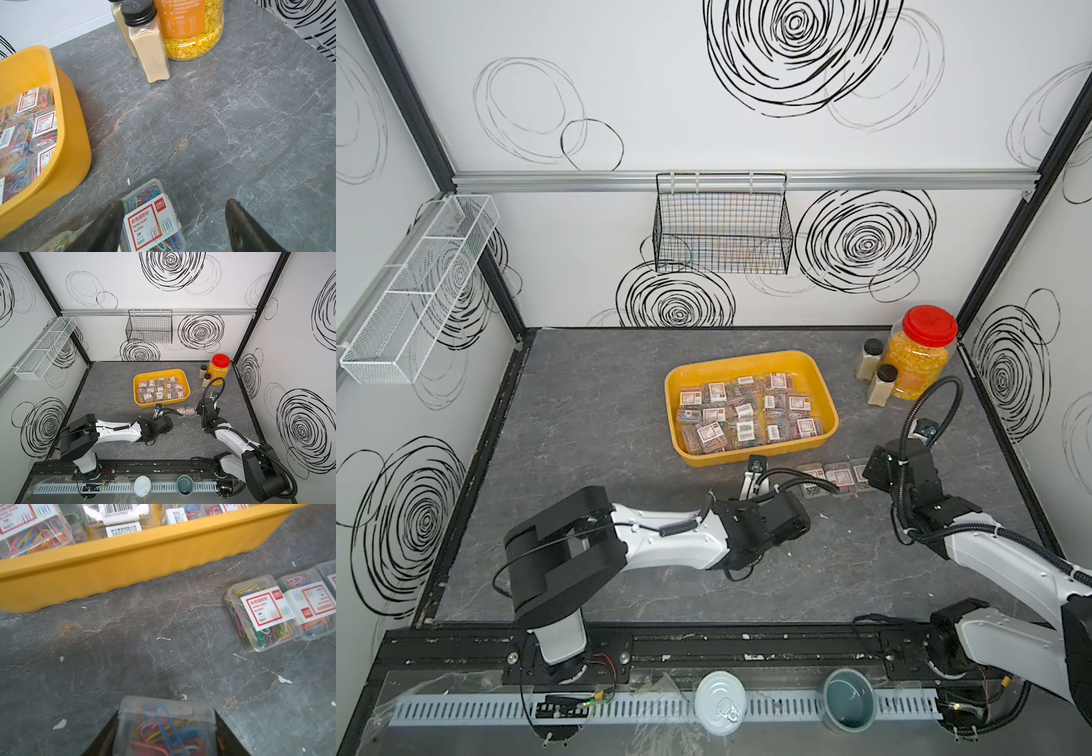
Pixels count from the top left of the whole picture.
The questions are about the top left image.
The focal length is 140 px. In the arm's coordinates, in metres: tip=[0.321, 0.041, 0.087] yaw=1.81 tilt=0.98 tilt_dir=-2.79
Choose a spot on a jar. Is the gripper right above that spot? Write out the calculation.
Jar: pixel (193, 32)
Where the gripper would land: (186, 207)
Gap right in the picture ≈ 0.023 m
Gap up in the picture ≈ 0.218 m
Picture right, in the arm's axes = (cos(yaw), sin(yaw)) = (cos(1.81), sin(1.81)) = (-0.237, 0.972)
Picture up, in the arm's axes = (-sin(yaw), cos(yaw)) = (-0.972, -0.237)
Move = gap right * picture right + gap up * picture up = 0.023 * (-0.237, 0.972) + 0.218 * (-0.972, -0.237) = (-0.217, -0.029) m
New position = tip + move = (0.321, 0.041) + (-0.217, -0.029) = (0.104, 0.012) m
Distance to move = sqrt((-0.217)^2 + (-0.029)^2) = 0.219 m
Lined up (within 0.02 m)? 0.219 >= 0.02, so no
